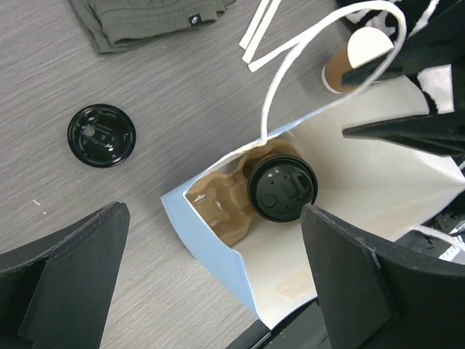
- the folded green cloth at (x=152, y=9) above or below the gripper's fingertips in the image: above
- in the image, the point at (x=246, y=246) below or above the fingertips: below
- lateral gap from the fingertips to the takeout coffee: 3 in right
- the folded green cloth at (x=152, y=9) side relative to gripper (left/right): left
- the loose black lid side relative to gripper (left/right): left
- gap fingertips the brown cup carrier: 13 in
